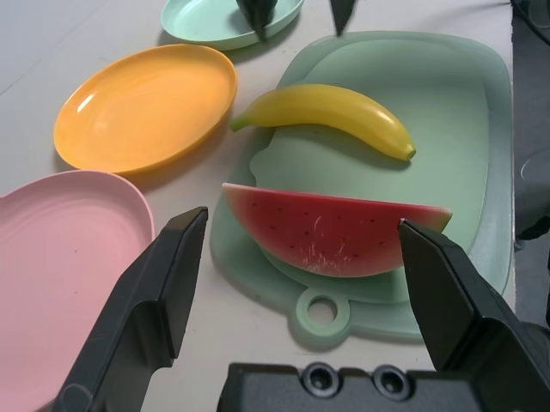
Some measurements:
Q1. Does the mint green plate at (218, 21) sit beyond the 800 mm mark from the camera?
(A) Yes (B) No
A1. B

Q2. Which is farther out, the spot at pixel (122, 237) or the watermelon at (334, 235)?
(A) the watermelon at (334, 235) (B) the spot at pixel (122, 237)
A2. B

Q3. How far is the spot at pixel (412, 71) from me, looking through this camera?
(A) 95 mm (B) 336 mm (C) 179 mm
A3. B

